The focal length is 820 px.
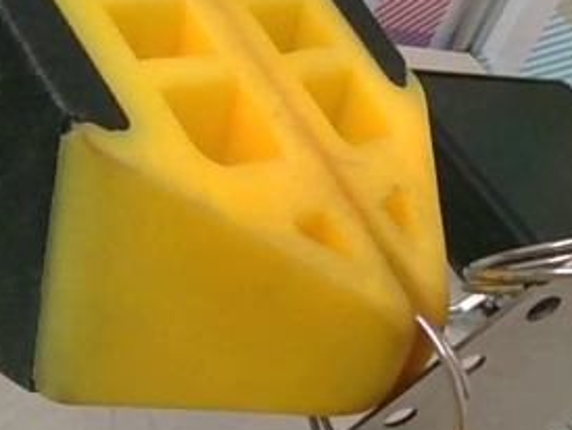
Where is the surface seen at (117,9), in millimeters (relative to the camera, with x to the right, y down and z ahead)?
(-17, -20, 84)

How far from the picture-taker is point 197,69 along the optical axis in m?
0.08

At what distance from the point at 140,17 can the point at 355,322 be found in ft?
0.12

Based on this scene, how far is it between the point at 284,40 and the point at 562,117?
57.6cm

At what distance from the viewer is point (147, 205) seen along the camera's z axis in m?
0.07

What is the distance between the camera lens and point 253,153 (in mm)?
87

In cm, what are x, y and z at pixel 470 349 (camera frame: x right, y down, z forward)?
(2.2, 1.6, 9.7)

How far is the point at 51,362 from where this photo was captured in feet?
0.28

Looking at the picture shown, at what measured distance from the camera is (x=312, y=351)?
0.270 ft

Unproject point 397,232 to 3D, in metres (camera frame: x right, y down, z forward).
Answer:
(0.012, 0.002, 0.087)

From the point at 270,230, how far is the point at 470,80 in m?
0.58

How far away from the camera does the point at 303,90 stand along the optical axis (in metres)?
0.09

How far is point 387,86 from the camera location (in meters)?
0.10

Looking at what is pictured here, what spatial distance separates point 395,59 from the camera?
106 mm

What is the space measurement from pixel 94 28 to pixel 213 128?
0.01 metres

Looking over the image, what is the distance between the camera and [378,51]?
0.10 meters

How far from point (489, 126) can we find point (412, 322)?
520 millimetres
